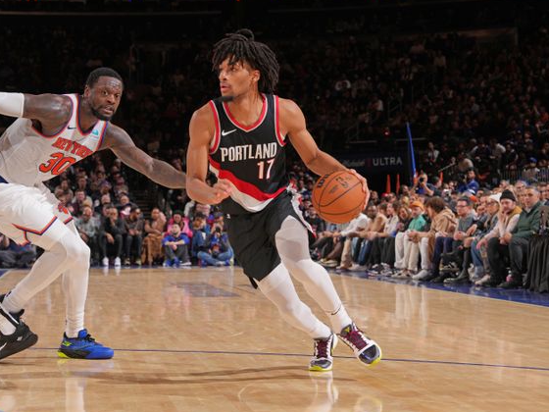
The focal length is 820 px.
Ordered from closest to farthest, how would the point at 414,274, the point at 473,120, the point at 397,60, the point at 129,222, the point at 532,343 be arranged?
1. the point at 532,343
2. the point at 414,274
3. the point at 129,222
4. the point at 473,120
5. the point at 397,60

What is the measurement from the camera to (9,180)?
501 centimetres

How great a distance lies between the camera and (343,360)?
499 cm

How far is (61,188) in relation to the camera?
17641 mm

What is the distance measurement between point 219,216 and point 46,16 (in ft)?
45.7

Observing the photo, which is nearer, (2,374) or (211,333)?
(2,374)

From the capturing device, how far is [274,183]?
4.74 meters

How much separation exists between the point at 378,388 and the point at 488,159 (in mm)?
15871

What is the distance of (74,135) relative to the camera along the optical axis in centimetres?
488

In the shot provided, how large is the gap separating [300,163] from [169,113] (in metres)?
5.12

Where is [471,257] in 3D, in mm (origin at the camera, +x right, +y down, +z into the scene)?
(2773, 725, 11731)

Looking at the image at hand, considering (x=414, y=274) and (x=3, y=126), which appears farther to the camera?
(x=3, y=126)

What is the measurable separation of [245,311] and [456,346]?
8.76 ft

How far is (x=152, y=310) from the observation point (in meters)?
7.75

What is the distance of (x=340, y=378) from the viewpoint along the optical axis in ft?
14.2

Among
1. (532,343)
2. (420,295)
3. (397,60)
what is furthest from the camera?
(397,60)

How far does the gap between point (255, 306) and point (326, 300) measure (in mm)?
3524

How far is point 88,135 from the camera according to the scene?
491cm

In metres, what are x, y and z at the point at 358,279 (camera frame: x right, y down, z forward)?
(1.30, 1.13, 12.85)

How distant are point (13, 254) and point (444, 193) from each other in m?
8.50

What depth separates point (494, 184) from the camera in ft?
56.5

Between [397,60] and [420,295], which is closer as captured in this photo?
[420,295]

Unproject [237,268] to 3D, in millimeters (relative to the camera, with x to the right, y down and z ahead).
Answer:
(-744, 1256, 16568)
